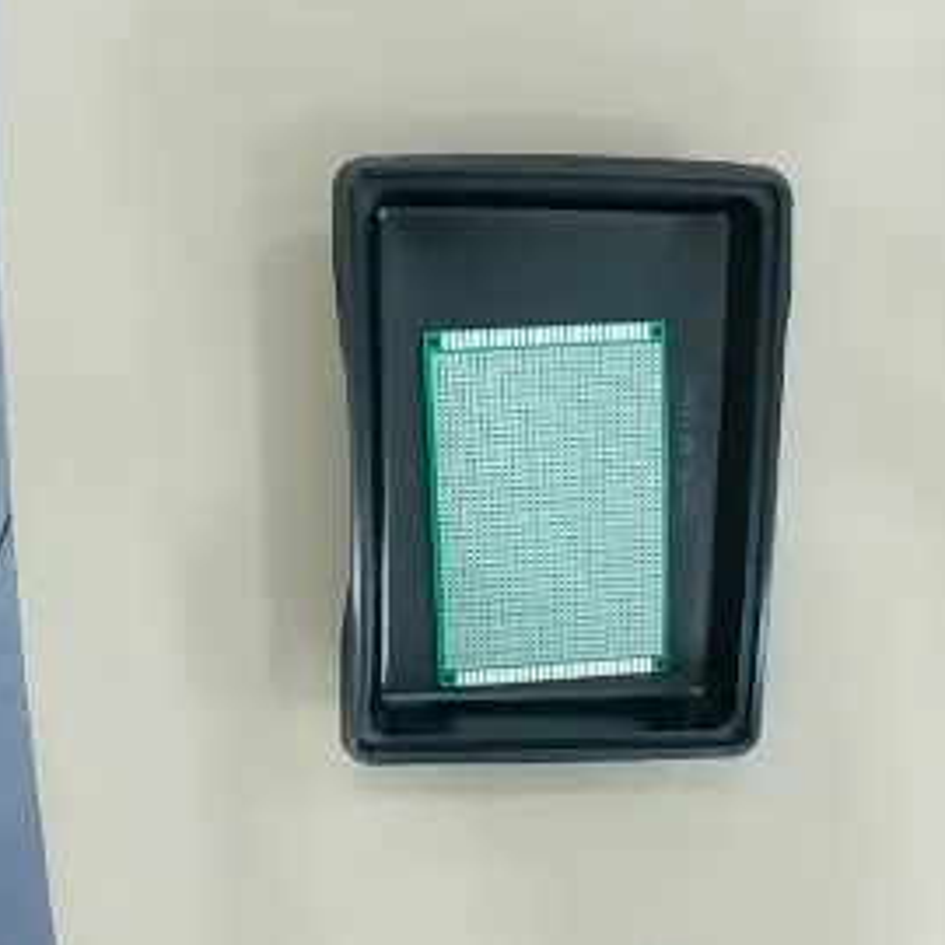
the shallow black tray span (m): 0.19
